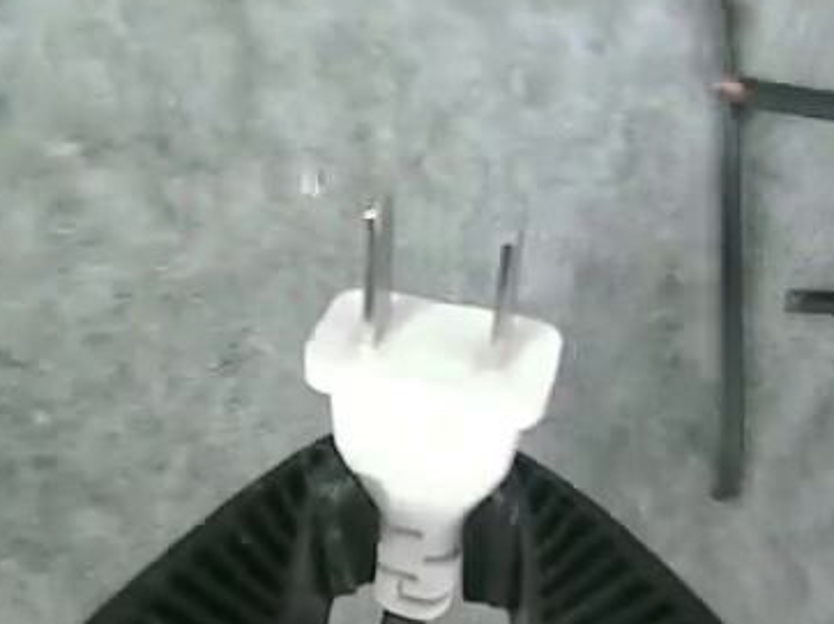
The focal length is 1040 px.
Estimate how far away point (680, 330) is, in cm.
18.2
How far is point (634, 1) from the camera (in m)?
0.157
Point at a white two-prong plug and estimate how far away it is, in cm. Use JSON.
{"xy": [434, 385], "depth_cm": 11.6}
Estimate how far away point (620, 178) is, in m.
0.169
